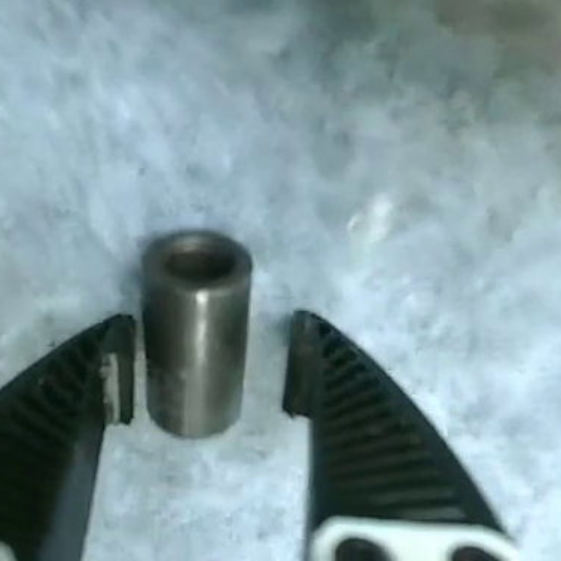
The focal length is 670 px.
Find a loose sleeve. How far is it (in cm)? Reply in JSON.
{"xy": [195, 331], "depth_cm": 10.5}
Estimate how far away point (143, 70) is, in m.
0.098
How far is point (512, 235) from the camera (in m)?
0.111
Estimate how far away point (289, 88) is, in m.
0.098
